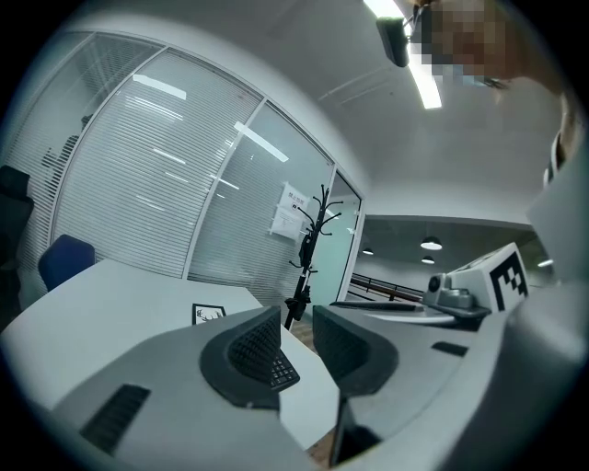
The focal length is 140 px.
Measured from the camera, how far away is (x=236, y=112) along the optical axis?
2.767 ft

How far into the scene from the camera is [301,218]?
1337 millimetres

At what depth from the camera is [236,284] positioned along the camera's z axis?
100.0cm

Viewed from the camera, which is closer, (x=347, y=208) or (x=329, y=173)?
(x=329, y=173)

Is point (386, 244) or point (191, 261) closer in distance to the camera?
point (191, 261)

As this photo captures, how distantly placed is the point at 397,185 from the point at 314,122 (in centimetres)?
166.8

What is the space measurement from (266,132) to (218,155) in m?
0.486

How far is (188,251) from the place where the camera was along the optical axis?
76.3 centimetres

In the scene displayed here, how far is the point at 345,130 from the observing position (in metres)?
1.742

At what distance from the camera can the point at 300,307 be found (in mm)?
958

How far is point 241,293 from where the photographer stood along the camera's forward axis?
34.58 inches

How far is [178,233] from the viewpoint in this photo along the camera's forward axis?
2.370 ft

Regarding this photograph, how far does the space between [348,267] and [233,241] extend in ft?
5.606

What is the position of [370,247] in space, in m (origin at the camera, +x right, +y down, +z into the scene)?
(3.192, 0.539, 5.429)

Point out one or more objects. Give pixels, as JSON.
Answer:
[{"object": "keyboard", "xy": [276, 367]}]

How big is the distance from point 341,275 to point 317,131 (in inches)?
79.51

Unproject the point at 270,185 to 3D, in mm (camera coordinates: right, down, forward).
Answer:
(-208, -419, 1113)

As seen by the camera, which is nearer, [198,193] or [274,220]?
[198,193]
